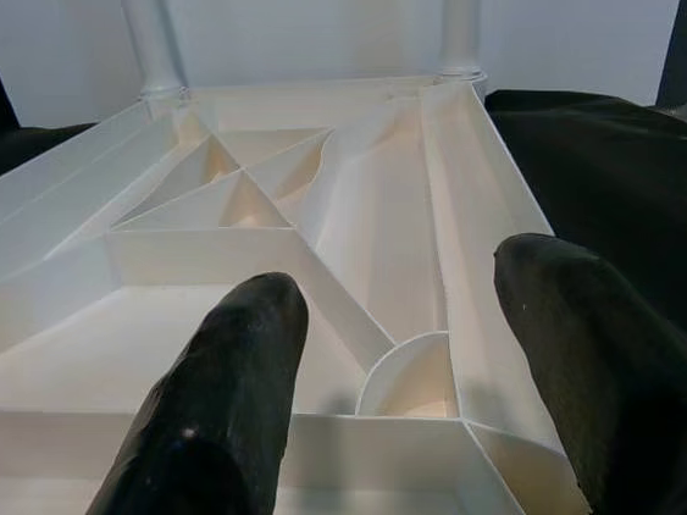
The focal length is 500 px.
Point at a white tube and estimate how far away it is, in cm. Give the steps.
Pixel: (142, 7)
Opposite edges: (126, 15), (164, 6)
Apparent span = sqrt((164 - 126)**2 + (15 - 6)**2) = 39 px
Real span ~ 3.8 cm
Depth = focal length * real span / apparent span = 500 * 3.8 / 39 = 48.7 cm
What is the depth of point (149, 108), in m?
0.49
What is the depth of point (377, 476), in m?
0.13
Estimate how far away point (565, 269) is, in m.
0.08
